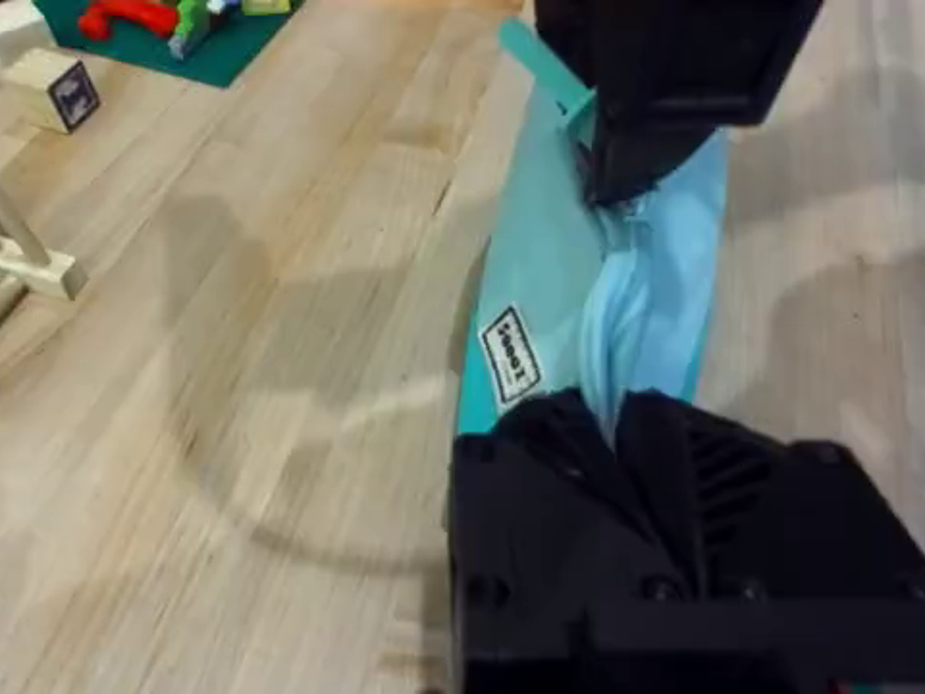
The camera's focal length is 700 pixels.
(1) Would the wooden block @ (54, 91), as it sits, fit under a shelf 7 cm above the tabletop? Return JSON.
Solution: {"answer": true}
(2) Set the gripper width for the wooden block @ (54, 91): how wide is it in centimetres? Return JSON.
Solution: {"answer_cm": 4.0}
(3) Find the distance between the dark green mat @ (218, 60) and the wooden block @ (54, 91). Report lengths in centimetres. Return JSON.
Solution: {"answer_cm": 9.8}
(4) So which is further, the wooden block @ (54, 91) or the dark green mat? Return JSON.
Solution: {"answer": "dark green mat"}
